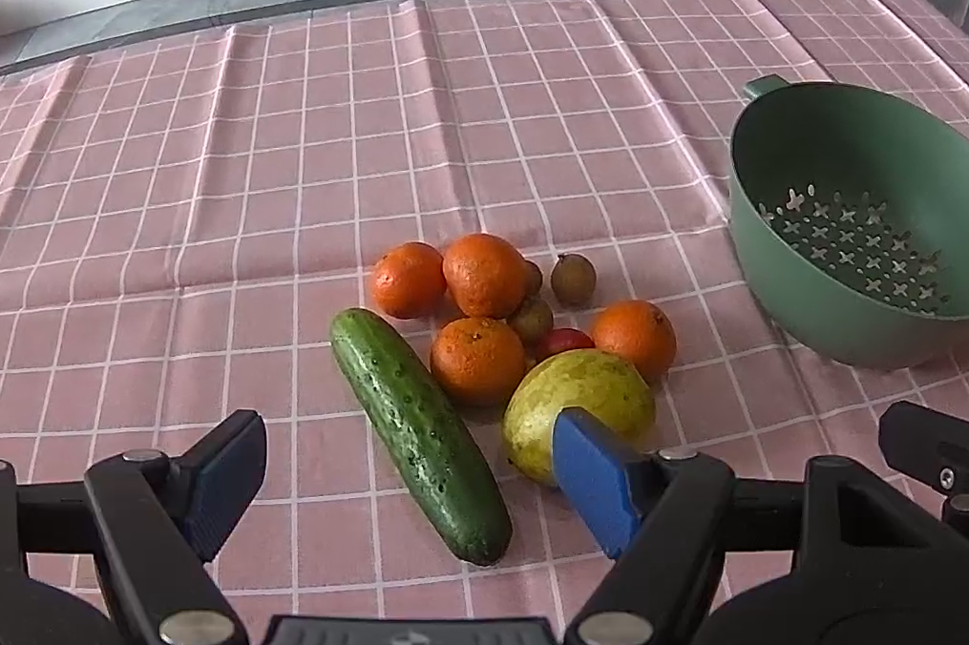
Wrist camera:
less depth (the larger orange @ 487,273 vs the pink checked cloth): The larger orange.
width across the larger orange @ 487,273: 4.2 centimetres.
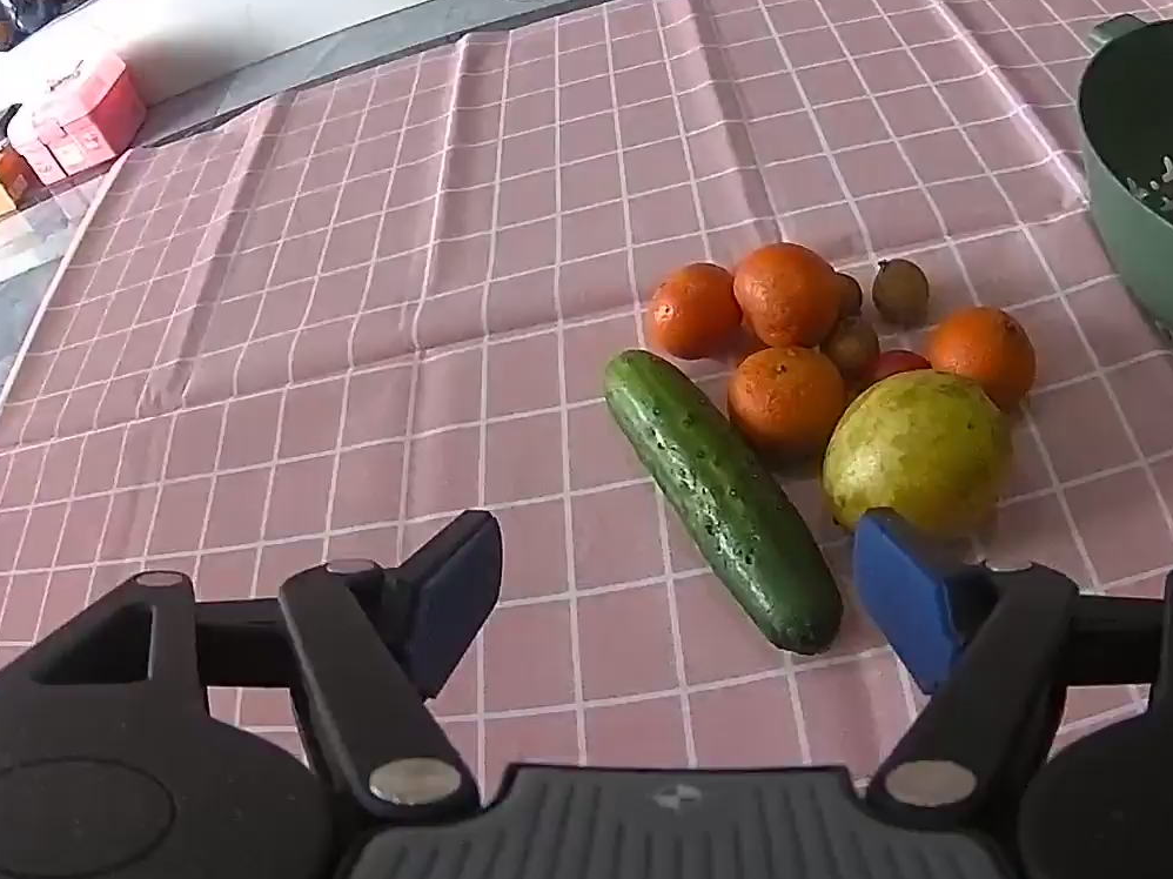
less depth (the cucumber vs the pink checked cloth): The cucumber.
